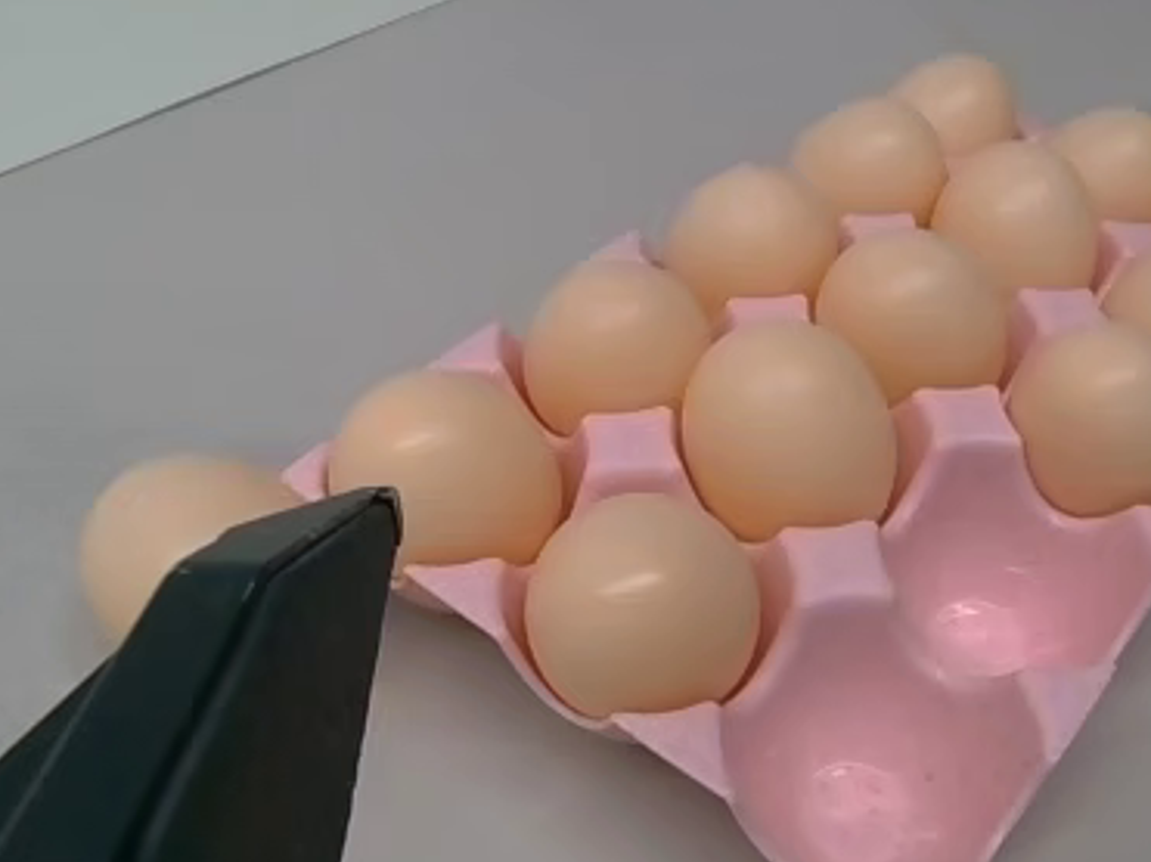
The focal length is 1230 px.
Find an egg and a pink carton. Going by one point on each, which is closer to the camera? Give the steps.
Egg: pixel (643, 590), depth ~ 18.4 cm
Pink carton: pixel (941, 646), depth ~ 22.5 cm
Compare the depths: 18.4 < 22.5
Closer: egg
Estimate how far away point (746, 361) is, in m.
0.217
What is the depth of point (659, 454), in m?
0.219
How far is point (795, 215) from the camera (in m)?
0.260
